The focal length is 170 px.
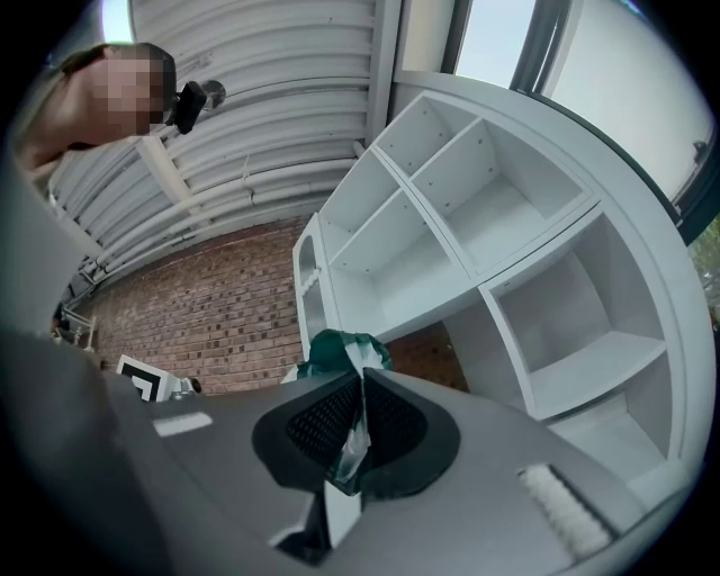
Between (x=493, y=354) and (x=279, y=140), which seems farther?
(x=279, y=140)

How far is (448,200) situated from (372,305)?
47.7cm

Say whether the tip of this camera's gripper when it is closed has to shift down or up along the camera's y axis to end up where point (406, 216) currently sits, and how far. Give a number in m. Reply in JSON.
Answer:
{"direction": "up", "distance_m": 0.273}

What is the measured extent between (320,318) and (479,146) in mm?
751

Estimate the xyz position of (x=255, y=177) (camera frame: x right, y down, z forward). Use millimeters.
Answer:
(-773, -790, 1001)

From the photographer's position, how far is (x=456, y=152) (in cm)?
33.4

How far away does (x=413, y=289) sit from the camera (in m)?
0.629

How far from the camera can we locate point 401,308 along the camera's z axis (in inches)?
26.02

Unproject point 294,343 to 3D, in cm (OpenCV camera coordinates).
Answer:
(-40.5, 35.1, 94.9)

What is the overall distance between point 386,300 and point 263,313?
81.5 centimetres

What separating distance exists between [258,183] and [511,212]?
1.470 meters

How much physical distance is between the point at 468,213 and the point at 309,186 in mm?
1167

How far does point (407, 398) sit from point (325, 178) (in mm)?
1502

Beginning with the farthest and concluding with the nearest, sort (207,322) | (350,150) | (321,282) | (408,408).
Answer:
(350,150), (207,322), (321,282), (408,408)

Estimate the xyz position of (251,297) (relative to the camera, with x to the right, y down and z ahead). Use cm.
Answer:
(-76.8, 8.6, 106.1)

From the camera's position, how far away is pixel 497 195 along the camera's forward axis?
0.417m

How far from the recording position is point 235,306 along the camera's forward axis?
102.2 centimetres

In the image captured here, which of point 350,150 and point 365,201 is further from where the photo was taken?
point 350,150

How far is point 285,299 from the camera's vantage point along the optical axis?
107.3 centimetres

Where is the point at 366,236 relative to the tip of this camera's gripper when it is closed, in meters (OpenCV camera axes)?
(0.021, -0.214, 0.448)

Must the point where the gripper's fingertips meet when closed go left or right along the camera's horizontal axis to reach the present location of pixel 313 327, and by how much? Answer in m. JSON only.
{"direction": "left", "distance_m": 0.193}

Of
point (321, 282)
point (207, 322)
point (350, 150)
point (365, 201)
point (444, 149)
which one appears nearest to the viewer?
point (444, 149)

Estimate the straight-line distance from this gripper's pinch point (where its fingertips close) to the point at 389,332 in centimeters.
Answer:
36.1

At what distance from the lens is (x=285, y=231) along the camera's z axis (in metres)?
1.359

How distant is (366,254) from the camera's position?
644 millimetres

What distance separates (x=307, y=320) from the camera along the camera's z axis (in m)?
0.714

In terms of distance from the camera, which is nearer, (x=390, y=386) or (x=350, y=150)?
(x=390, y=386)
